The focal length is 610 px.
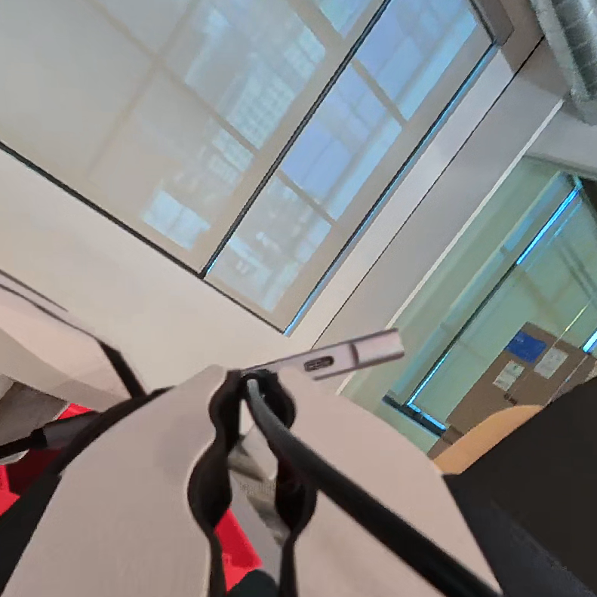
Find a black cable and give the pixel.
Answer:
(399, 536)

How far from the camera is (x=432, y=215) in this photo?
149.73 inches

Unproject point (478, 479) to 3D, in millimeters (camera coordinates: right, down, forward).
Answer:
(148, 156, 489)

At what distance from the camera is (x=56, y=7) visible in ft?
8.742

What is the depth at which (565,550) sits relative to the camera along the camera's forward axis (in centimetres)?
42.3

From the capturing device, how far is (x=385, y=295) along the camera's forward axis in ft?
12.291

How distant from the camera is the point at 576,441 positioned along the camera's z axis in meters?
0.493

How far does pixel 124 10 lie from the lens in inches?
110.49

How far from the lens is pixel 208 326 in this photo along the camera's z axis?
348.7cm

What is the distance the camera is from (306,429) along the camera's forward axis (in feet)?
0.342
